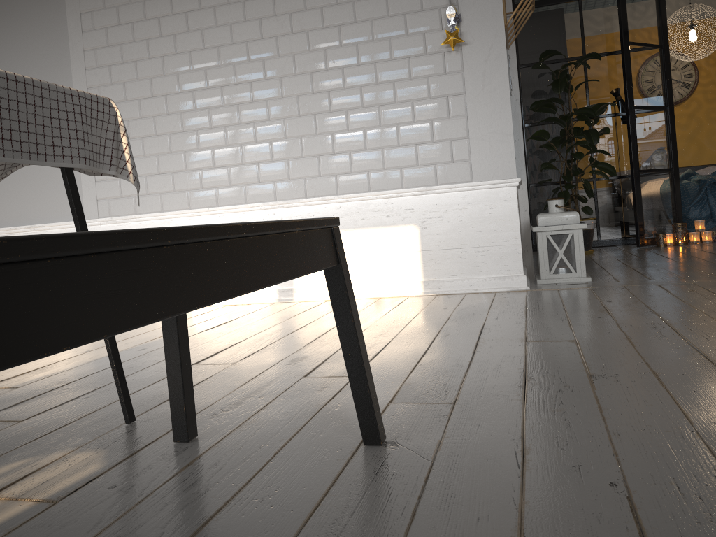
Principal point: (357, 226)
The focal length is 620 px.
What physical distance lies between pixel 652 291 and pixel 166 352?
2385 mm

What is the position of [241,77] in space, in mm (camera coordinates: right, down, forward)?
(-692, -885, 3676)

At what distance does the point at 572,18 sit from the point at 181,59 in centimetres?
382

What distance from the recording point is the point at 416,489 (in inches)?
39.7

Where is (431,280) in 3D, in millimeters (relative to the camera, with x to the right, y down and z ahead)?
(409, 302, 3430)

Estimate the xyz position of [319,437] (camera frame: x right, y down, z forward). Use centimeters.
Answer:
(-8, 44, 130)

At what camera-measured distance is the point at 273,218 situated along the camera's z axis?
12.1 feet

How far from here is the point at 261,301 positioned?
3.69 metres

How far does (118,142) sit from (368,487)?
0.95 metres

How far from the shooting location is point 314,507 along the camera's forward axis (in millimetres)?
979

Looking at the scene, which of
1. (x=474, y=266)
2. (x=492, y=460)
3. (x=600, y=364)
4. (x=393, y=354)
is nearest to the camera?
(x=492, y=460)

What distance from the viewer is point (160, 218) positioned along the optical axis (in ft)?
12.7

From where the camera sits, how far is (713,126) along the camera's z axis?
790 cm

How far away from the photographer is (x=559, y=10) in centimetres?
584

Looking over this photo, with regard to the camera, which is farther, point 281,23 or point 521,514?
point 281,23

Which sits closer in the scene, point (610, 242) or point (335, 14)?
point (335, 14)

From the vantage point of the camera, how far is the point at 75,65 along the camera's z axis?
399cm

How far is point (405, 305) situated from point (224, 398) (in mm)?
1563

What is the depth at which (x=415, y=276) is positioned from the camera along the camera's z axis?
3462 mm

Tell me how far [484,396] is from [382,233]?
2.07m

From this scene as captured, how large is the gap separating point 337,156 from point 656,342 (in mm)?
2084

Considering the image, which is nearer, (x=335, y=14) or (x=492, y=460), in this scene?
(x=492, y=460)

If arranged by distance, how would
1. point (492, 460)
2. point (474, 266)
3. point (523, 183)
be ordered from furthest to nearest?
point (523, 183)
point (474, 266)
point (492, 460)
